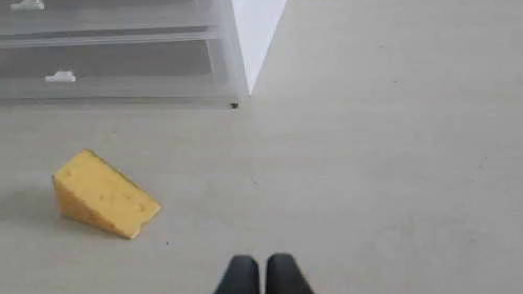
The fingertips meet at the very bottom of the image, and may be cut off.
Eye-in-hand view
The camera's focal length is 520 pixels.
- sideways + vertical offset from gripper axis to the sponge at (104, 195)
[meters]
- Left: 0.109 m, then down: 0.084 m
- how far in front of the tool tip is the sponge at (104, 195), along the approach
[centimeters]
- 23.0 cm
